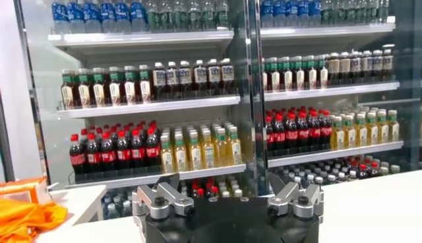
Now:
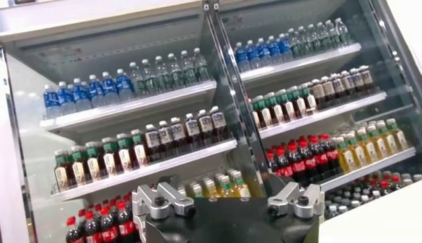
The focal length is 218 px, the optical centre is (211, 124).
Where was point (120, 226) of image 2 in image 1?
[119, 152]
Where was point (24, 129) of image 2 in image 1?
[31, 39]
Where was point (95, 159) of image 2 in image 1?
[101, 86]
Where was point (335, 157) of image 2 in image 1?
[328, 134]
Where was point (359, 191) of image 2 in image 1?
[338, 167]
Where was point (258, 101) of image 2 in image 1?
[271, 62]
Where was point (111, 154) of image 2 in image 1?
[117, 85]
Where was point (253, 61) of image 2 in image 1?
[278, 17]
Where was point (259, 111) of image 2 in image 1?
[269, 73]
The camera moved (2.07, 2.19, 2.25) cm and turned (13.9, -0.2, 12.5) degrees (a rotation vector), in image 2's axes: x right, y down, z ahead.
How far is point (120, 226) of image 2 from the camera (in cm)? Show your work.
Same point in image 1: (119, 152)
Lens distortion: small
Without the rotation = (119, 152) rotated by (-13.9, 0.2, -12.5) degrees = (128, 229)
Shift in x = 128 - 120 = 8 px, too small to triangulate
Depth ≈ 96.5 cm
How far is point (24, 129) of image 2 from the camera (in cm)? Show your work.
Same point in image 1: (31, 39)
Lens distortion: small
Without the rotation = (31, 39) rotated by (-13.9, 0.2, -12.5) degrees = (32, 134)
Shift in x = 32 - 24 = 8 px, too small to triangulate
Depth ≈ 94.0 cm
